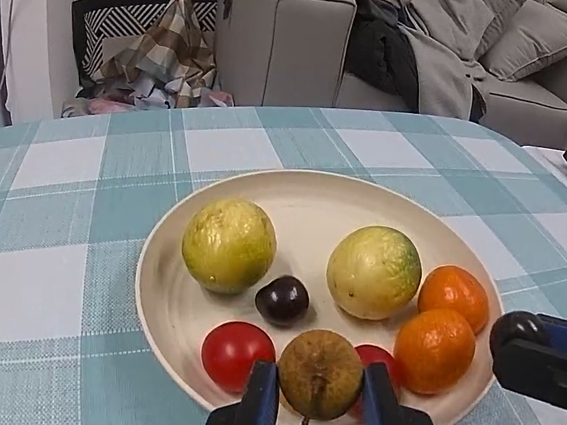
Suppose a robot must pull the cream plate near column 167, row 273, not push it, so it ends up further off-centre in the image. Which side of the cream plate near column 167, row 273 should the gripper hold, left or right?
left

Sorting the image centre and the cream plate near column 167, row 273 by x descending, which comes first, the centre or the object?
the centre

